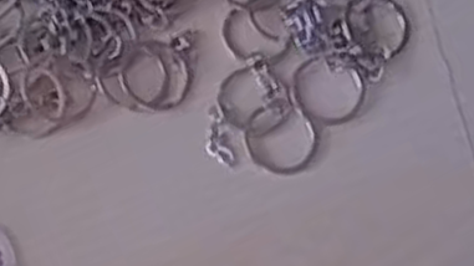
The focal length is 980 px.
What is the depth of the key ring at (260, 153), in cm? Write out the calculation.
Opposite edges: (253, 164), (319, 127)
True span ≈ 2.5 cm
Span in the image = sqrt((319 - 253)^2 + (164 - 127)^2) = 76 px
Depth = focal length * true span / span in the image = 980 * 2.5 / 76 = 32.2 cm
